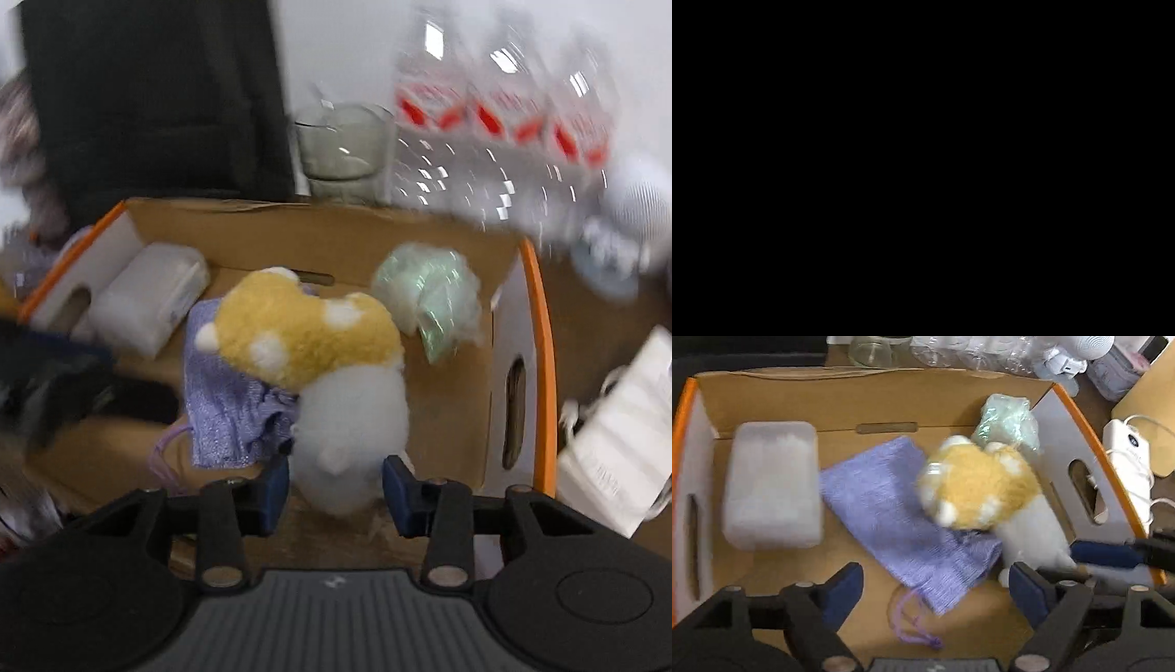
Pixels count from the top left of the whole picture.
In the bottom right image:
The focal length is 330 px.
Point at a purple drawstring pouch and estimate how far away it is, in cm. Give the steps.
Location: (904, 518)
Opposite edges: (854, 455), (970, 589)
Span in pixels = √((970 − 854)² + (589 − 455)²) = 177 px
True span ≈ 13.5 cm
Depth = focal length × true span / span in pixels = 330 × 13.5 / 177 = 25.2 cm
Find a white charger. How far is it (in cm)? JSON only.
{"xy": [1128, 465], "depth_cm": 33.3}
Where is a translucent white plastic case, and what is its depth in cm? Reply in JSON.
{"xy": [771, 482], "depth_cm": 18.8}
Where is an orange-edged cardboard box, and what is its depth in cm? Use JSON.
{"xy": [680, 465], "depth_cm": 14.6}
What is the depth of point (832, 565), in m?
0.211
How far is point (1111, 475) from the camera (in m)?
0.262
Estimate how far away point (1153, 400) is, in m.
0.368
